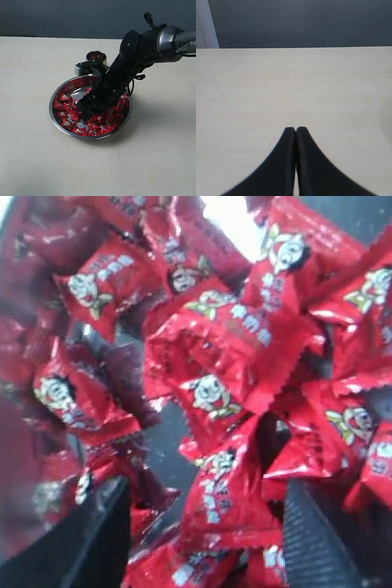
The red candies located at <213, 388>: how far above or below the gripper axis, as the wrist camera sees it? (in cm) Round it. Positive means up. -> 3
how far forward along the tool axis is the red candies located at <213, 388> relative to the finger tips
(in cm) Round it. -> 2
